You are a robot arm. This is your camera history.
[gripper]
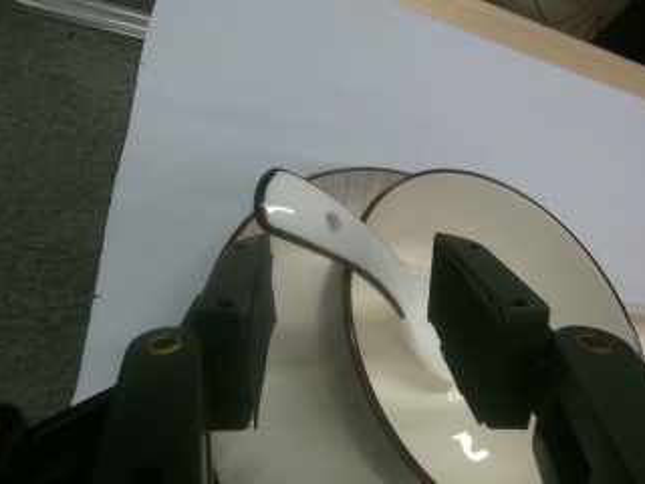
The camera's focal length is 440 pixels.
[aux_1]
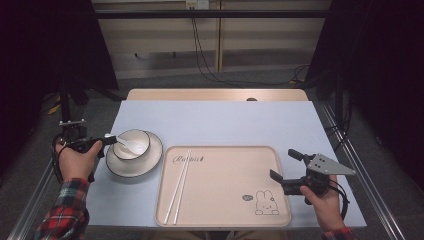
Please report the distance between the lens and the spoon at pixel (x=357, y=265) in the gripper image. Roughly 0.114 m.
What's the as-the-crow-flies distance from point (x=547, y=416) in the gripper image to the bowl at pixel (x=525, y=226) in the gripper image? Roughly 0.113 m.
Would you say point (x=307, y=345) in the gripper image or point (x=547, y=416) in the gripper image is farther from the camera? Point (x=307, y=345) in the gripper image.
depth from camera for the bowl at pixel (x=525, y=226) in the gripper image Roughly 0.168 m.
